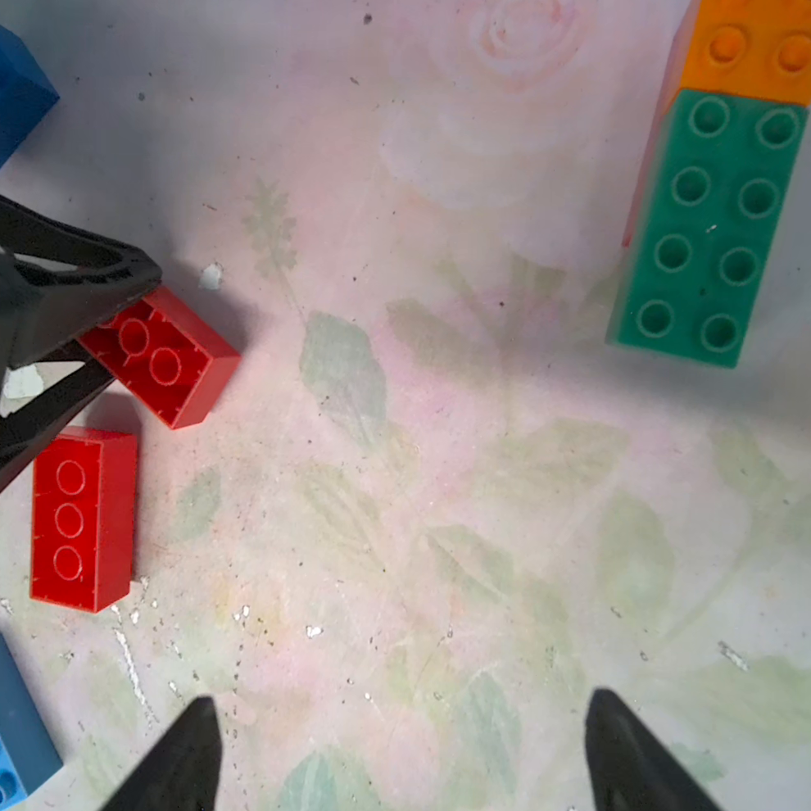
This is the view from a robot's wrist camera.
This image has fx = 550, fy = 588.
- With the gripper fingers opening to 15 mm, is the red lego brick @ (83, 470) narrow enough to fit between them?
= no
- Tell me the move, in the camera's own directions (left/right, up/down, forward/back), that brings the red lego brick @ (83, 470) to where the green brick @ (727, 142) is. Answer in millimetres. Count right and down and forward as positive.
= (207, -88, -70)
